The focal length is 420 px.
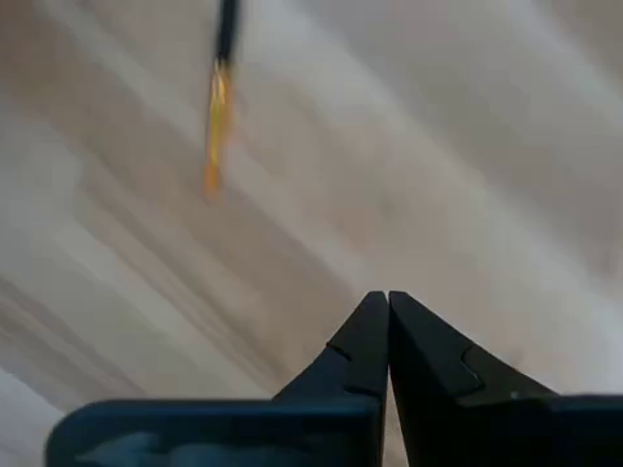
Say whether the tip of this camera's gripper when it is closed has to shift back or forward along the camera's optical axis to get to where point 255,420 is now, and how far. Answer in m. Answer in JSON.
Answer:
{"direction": "back", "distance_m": 0.073}

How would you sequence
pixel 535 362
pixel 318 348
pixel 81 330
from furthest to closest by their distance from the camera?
pixel 81 330 > pixel 318 348 > pixel 535 362

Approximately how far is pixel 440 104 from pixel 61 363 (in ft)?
0.662

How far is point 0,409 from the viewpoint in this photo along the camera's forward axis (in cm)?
23.2

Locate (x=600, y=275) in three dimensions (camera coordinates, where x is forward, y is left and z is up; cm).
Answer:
(12.3, -9.1, -1.3)

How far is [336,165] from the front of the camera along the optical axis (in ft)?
0.445

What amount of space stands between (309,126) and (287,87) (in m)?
0.013

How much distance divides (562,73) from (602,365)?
0.097 m

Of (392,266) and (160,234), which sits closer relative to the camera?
(392,266)

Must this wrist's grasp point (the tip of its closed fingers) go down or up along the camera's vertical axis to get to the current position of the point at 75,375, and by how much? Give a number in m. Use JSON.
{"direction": "down", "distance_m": 0.048}

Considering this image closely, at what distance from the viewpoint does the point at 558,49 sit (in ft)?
0.349

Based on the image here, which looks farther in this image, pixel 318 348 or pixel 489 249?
pixel 318 348

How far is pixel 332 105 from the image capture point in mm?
129

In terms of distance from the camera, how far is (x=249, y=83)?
0.441 feet

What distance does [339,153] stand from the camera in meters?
0.134

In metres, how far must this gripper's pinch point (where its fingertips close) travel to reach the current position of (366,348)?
0.039

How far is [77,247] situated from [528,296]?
0.172 metres

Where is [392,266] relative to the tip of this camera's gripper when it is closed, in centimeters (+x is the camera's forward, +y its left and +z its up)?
(3.5, -0.7, 0.7)

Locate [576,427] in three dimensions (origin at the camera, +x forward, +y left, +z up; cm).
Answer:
(3.3, -2.2, -1.6)

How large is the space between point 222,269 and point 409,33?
0.340ft

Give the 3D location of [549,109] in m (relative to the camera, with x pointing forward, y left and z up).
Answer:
(0.112, -0.067, 0.035)

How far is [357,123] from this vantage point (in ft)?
0.424

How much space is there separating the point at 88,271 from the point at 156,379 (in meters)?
0.055

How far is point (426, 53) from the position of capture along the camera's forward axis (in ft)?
0.382

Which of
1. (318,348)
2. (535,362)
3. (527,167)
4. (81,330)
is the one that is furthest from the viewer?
(81,330)

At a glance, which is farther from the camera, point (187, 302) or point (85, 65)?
point (187, 302)

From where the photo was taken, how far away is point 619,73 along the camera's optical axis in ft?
0.341
